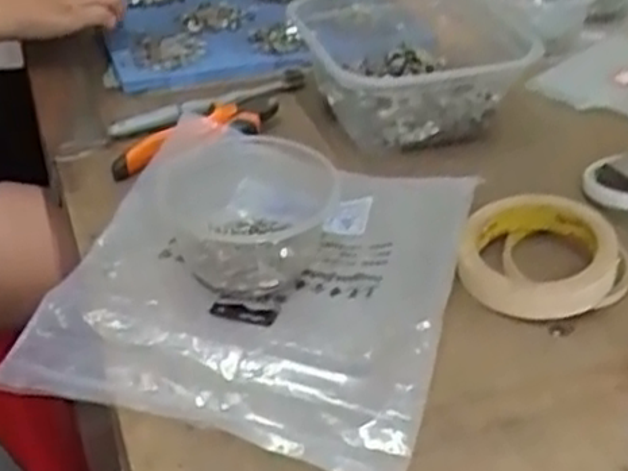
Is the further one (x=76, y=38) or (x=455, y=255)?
(x=76, y=38)

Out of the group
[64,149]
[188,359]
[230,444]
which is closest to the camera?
[230,444]

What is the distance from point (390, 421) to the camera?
0.48m

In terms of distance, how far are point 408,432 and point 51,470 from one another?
0.81m

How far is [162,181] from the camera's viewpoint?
61.7 cm

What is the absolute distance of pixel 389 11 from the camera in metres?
0.82

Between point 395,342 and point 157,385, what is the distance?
0.454 ft

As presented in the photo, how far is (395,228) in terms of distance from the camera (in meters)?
0.60

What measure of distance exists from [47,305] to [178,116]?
0.690ft

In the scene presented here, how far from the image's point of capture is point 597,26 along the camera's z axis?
2.912ft

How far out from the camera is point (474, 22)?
81.0 centimetres

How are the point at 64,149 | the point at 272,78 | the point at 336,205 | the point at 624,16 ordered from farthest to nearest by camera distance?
the point at 624,16
the point at 272,78
the point at 64,149
the point at 336,205

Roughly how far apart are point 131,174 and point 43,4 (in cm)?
17.5

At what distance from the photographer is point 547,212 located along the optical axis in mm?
607

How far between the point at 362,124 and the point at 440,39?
14.9 cm

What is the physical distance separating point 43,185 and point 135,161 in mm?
261

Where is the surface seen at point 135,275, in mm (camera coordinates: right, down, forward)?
(-115, 26, 580)

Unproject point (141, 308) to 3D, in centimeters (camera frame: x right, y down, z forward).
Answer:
(-10.6, 4.5, 55.0)

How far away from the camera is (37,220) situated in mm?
837

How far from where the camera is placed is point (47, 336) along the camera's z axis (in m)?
0.53

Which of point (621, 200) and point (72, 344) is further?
point (621, 200)

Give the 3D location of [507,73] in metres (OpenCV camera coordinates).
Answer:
(0.149, -0.125, 0.691)
